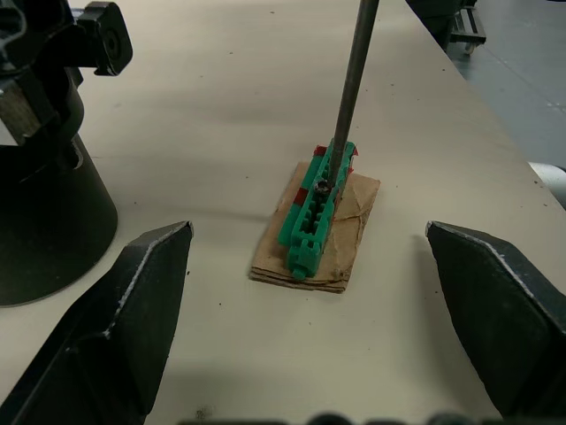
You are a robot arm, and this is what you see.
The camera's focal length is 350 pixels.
[INFO] further back: the surface at 149,408 or the surface at 409,258: surface at 409,258
[INFO] the surface at 236,382 camera depth (millimeters): 79
[INFO] the surface at 460,316 camera range (millimeters): 81
[INFO] the surface at 378,354 distance from viewpoint (millimeters): 85
[INFO] the surface at 188,315 distance from lens (millimeters): 91
[INFO] camera depth of the surface at 13,206 (millimeters): 77
[INFO] distance from the surface at 236,382 to the surface at 409,258 (millimeters): 59
